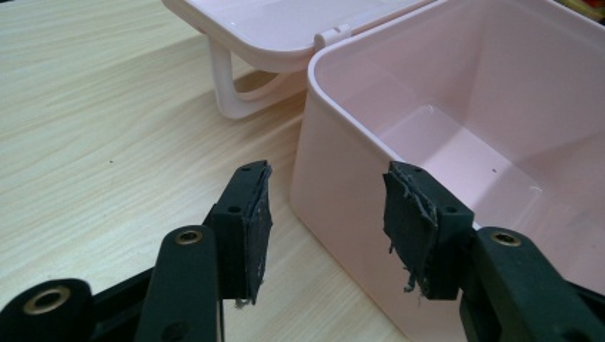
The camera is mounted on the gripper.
Compare the depth of pixel (4,157) and pixel (248,210). Which is farther? Reply in plain English.

The more distant is pixel (4,157).

What is the distance between the camera and pixel (477,198)? Round it. Reply in plain English.

Depth: 27 cm.

Which sits in front relative to the camera, pixel (491,247) or pixel (133,148)? Reply in plain English.

That's pixel (491,247).

Depth ordering question: pixel (384,272) in front of pixel (445,211) relative to the camera?

Nope

